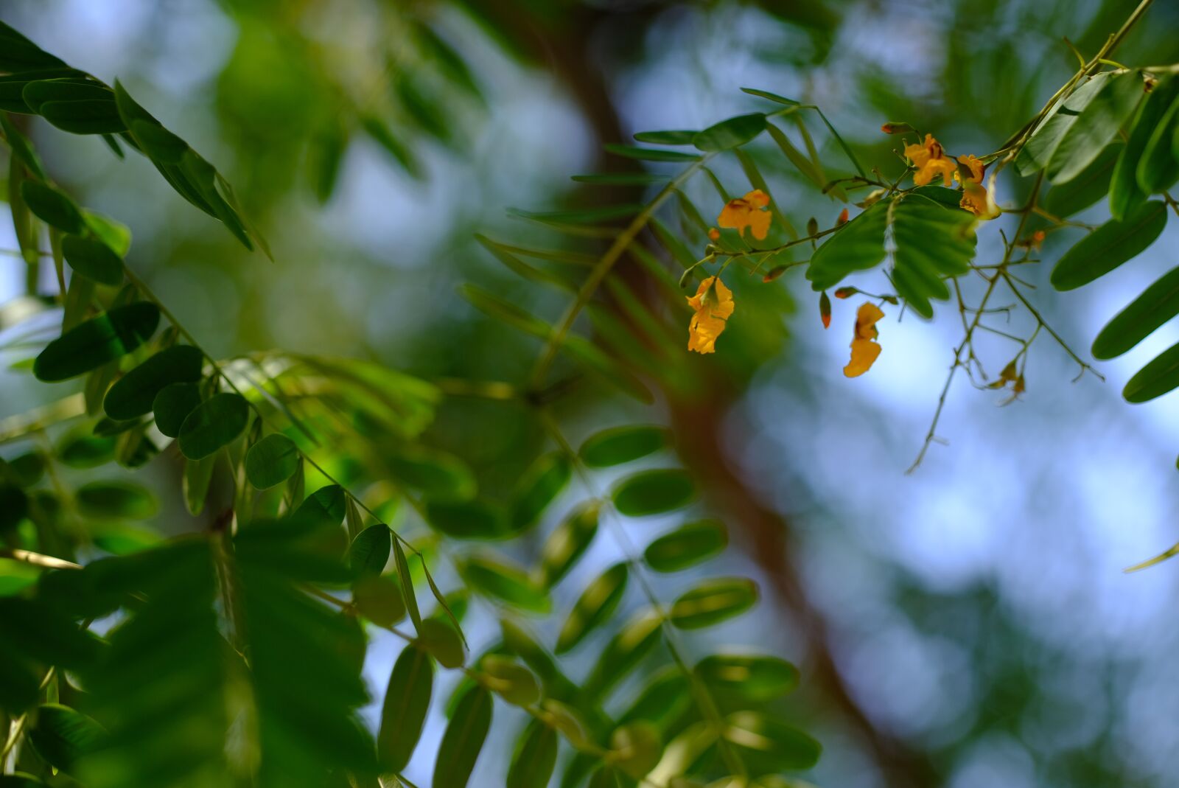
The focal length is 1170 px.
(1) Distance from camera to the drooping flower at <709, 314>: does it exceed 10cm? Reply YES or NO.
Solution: YES.
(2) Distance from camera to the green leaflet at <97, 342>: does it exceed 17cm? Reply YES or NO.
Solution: YES.
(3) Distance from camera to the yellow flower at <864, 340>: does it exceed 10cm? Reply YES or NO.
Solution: YES.
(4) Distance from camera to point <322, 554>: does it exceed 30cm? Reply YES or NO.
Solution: NO.
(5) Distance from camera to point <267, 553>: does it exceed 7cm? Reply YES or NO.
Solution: YES.
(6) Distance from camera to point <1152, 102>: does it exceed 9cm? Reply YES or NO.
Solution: YES.
